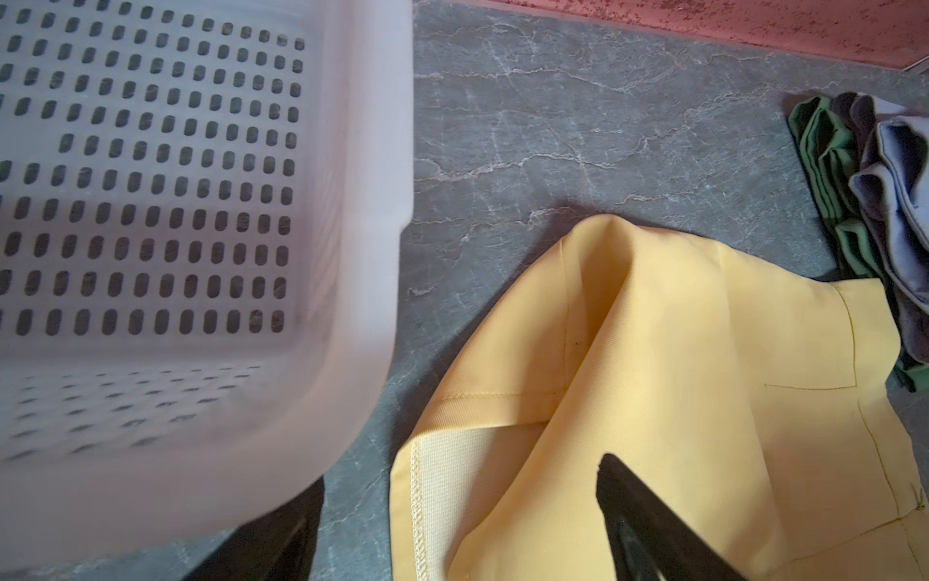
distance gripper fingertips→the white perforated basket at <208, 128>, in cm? approximately 20.2 cm
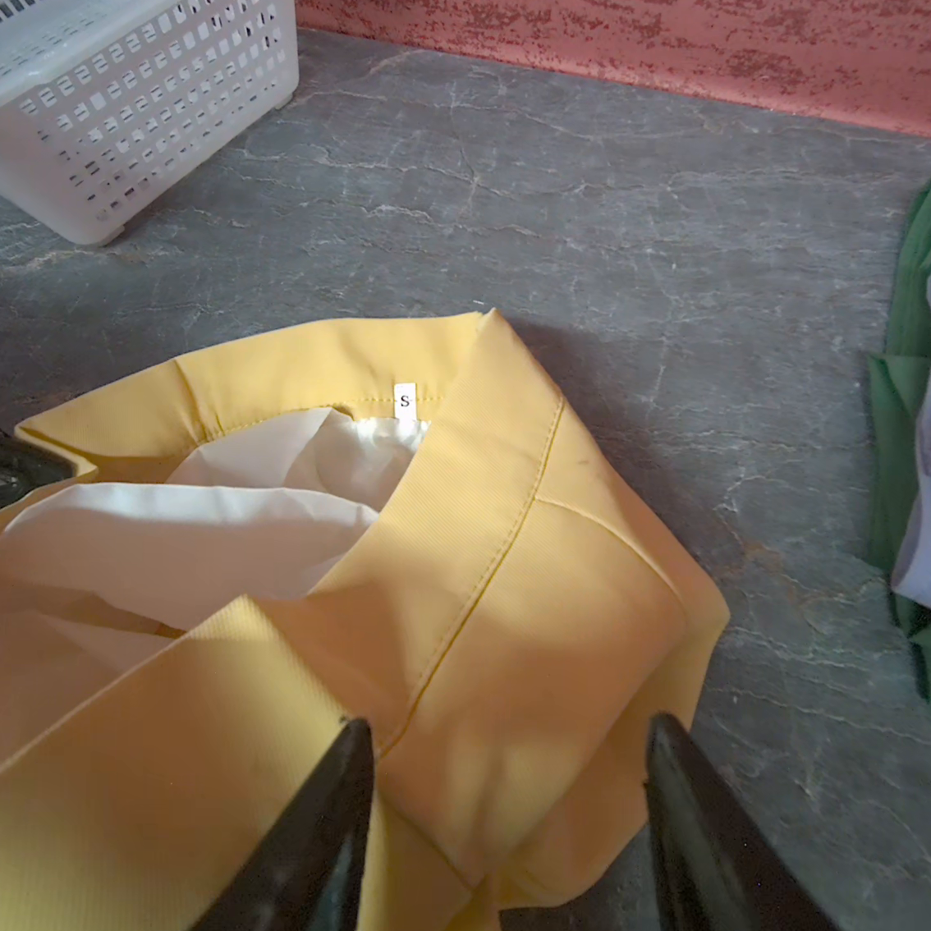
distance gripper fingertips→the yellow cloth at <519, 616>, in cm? approximately 4.8 cm
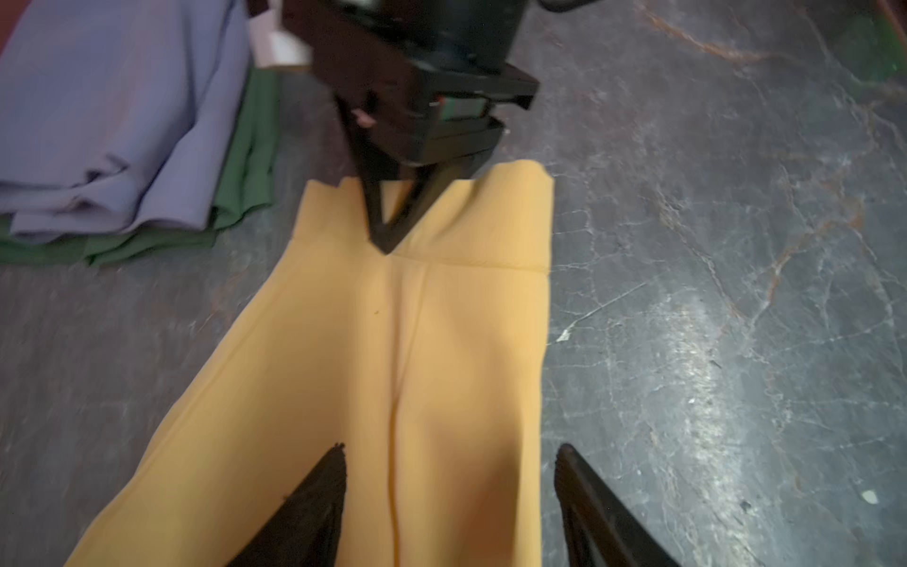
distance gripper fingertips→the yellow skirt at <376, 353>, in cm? approximately 9.0 cm
